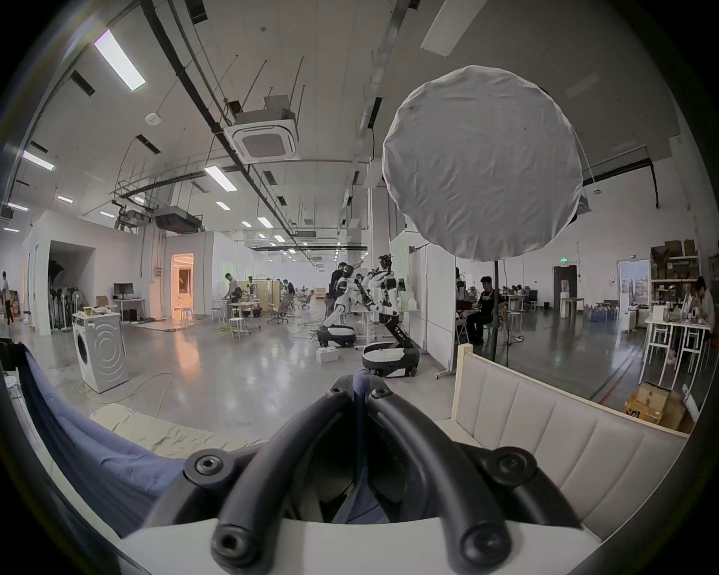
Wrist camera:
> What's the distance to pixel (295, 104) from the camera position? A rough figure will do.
349 cm
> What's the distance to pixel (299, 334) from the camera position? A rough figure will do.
487 cm
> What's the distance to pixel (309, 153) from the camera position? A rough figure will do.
540 cm
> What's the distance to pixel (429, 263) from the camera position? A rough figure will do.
313 cm
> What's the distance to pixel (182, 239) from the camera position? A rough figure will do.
545 cm
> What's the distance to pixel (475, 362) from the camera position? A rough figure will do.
76 cm
